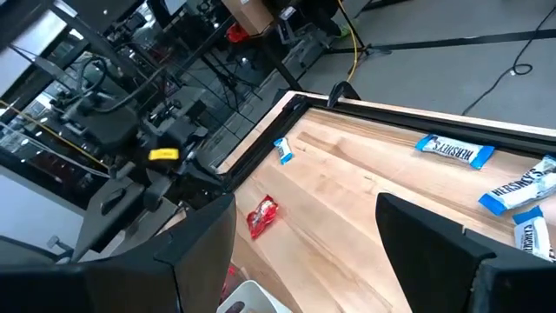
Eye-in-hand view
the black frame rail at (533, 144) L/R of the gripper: right
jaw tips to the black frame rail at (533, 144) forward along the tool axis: 20 centimeters
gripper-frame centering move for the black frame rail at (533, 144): 27 centimeters right, 4 centimeters down
